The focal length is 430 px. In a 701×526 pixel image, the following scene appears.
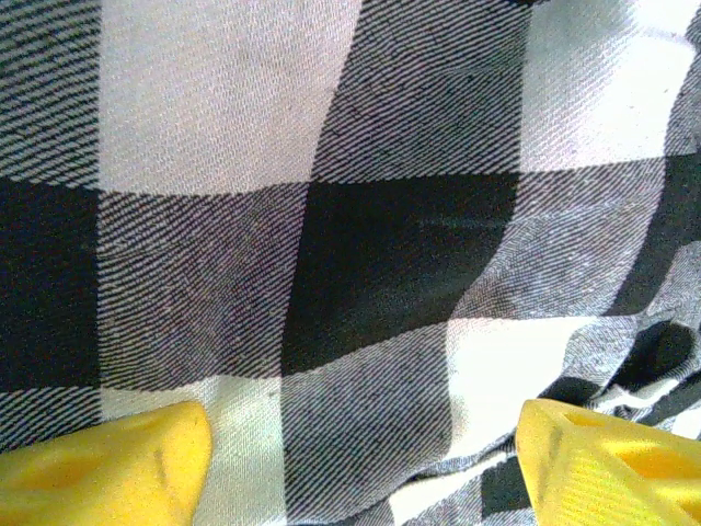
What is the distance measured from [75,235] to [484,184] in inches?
2.87

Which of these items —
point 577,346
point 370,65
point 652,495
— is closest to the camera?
point 652,495

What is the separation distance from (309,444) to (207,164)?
2.38 inches

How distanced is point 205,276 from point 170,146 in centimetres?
2.3

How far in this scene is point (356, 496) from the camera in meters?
0.094

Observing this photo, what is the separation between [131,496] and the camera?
6.5cm

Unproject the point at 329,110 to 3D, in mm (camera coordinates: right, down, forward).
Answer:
(-4, -27, 77)

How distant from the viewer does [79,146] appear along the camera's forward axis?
0.063 m

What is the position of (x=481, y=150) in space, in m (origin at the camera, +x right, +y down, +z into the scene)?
(0.025, -0.022, 0.084)

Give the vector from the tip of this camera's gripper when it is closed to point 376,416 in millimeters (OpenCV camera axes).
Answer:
(4, -1, 0)

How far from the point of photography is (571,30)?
0.261ft

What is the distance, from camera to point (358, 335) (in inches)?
3.58

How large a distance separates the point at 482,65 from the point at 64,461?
9.9 cm

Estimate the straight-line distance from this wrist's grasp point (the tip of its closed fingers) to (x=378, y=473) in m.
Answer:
0.013

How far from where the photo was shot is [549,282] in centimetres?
10.0

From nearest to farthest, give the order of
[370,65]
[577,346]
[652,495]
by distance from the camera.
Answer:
[652,495], [370,65], [577,346]

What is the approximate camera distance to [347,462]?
9.3 centimetres

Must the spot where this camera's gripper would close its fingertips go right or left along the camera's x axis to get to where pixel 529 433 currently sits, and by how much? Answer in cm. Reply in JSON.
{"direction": "right", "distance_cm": 3.5}

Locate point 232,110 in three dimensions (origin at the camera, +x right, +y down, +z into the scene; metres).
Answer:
(-0.019, -0.024, 0.068)

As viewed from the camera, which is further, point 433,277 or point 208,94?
point 433,277

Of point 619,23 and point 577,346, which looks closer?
point 619,23

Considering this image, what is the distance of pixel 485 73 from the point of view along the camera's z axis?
0.265 feet

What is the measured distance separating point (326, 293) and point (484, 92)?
0.049 meters

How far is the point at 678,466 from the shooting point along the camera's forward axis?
2.62 inches

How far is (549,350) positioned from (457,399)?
2.9 centimetres

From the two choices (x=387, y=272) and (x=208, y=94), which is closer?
(x=208, y=94)
